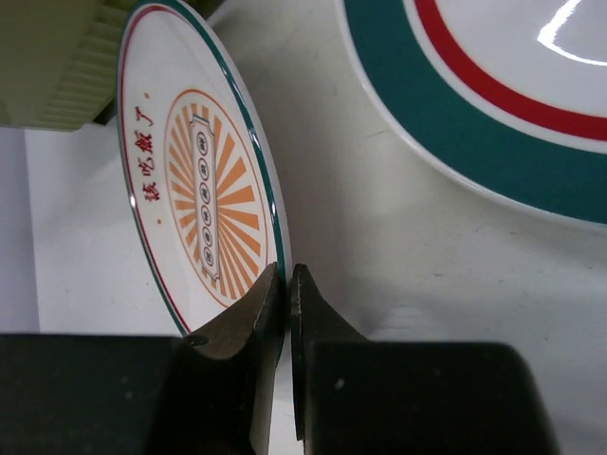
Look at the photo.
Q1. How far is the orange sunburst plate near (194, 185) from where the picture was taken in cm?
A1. Roughly 22.3 cm from the viewpoint.

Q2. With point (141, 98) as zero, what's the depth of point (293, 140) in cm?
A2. Around -4.9 cm, I think.

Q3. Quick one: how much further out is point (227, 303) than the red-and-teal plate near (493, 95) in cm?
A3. Point (227, 303) is 10.5 cm farther back.

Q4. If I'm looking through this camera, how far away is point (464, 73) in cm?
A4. Roughly 11.2 cm from the viewpoint.

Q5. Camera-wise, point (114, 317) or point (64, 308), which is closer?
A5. Point (114, 317).

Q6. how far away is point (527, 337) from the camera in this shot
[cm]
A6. Approximately 11.2 cm.

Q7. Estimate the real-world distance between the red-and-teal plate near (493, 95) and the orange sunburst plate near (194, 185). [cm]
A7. Estimated: 16.8 cm.

